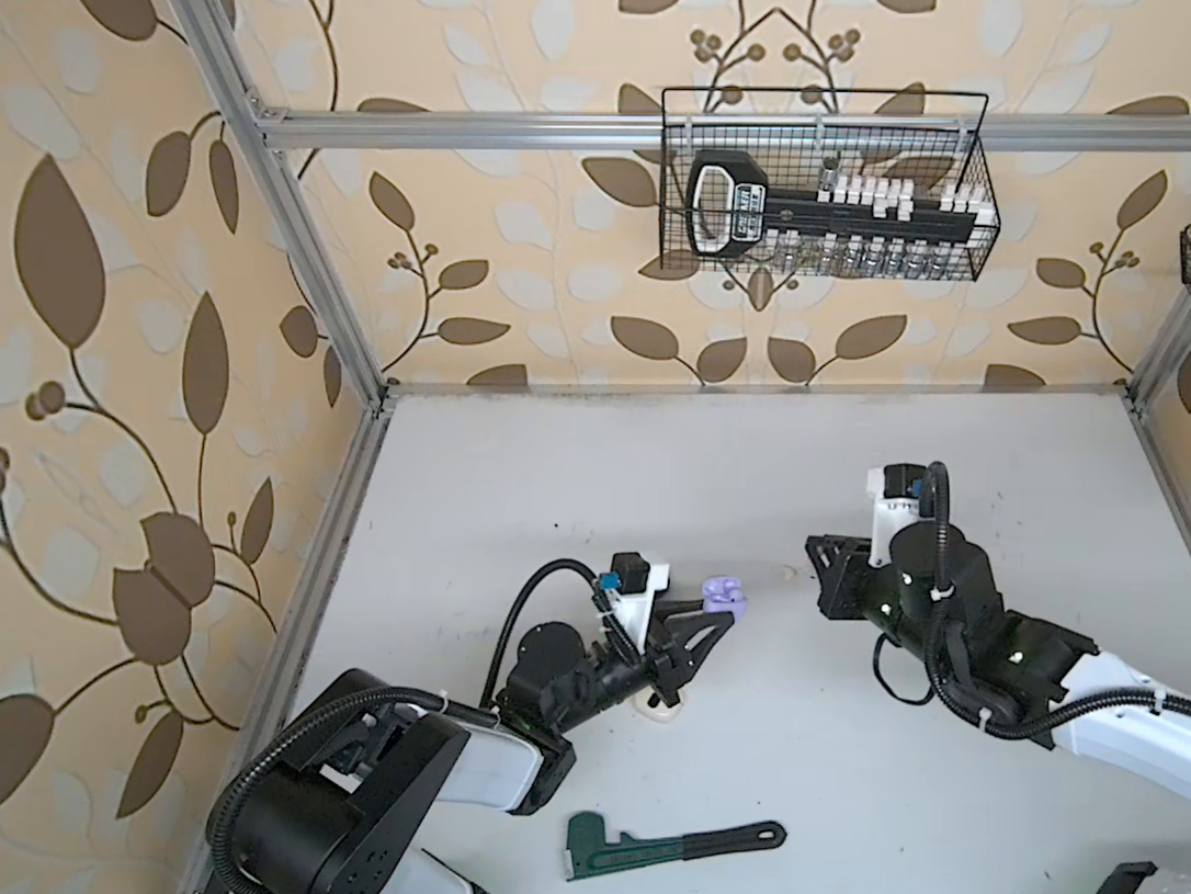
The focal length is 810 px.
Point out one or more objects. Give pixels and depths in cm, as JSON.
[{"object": "green pipe wrench", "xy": [586, 853], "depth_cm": 80.0}, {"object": "back wire basket", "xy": [818, 185], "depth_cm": 82.6}]
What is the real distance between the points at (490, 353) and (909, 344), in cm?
62.5
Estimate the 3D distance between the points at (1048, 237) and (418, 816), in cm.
99.1
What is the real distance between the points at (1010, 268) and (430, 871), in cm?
98.3
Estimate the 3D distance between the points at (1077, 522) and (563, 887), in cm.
77.1
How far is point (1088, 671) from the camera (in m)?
0.557
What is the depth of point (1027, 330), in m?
1.179
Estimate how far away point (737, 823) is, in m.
0.830
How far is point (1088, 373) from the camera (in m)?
1.244
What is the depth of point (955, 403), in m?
1.221
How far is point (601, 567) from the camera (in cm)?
73.5
